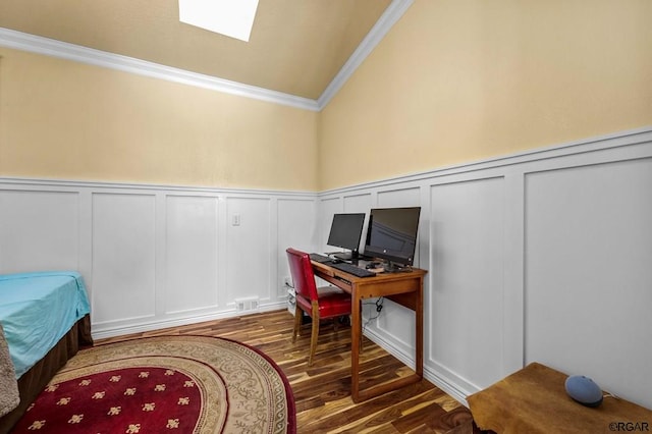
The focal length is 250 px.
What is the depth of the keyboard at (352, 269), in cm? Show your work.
Opposite edges: (329, 265), (375, 275)
Real size ≈ 34.7 cm
Apparent size = √((375 - 329)² + (275 - 265)²) = 47 px
Depth = focal length · real size / apparent size = 250 · 34.7 / 47 = 184.6 cm
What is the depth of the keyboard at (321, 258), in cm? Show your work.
Opposite edges: (308, 255), (331, 260)
Real size ≈ 21.6 cm
Apparent size = √((331 - 308)² + (260 - 255)²) = 24 px
Depth = focal length · real size / apparent size = 250 · 21.6 / 24 = 225.0 cm
